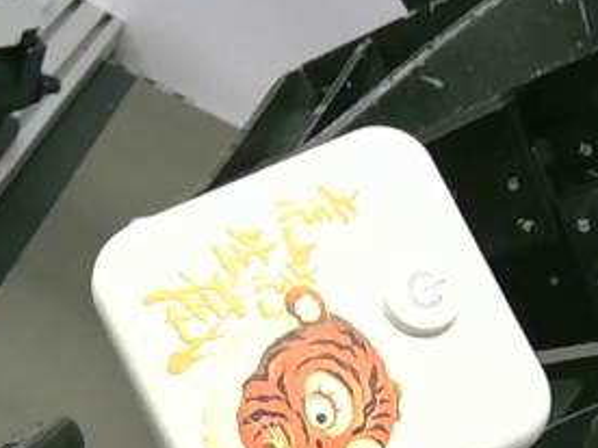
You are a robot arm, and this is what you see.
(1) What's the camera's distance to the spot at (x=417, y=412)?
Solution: 0.120 m
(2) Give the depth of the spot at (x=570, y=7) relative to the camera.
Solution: 0.160 m
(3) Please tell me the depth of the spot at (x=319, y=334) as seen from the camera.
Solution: 0.123 m
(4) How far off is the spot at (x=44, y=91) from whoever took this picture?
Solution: 0.571 m
